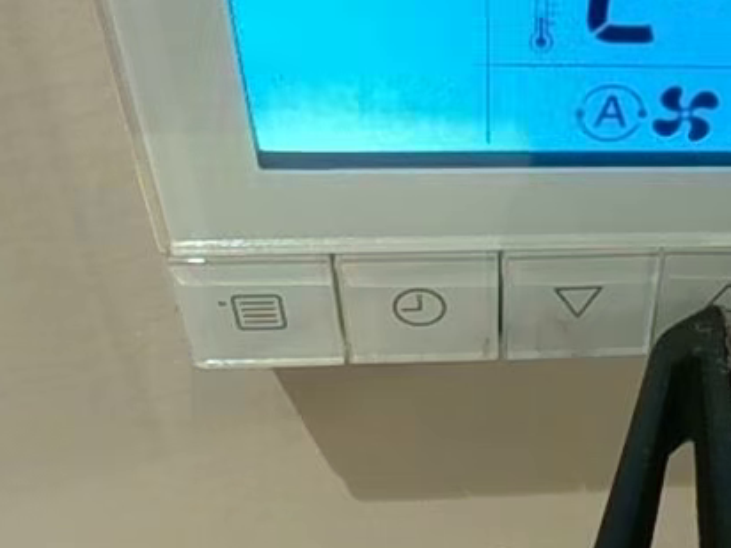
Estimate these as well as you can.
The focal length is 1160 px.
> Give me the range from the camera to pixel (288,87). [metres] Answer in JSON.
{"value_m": 0.108}
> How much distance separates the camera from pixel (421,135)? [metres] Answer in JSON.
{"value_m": 0.111}
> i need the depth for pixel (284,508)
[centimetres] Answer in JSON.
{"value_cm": 17.2}
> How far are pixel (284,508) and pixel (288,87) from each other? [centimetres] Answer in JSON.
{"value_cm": 8.1}
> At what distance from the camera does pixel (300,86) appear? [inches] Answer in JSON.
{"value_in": 4.3}
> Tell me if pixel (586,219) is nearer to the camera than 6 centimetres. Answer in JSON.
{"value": false}
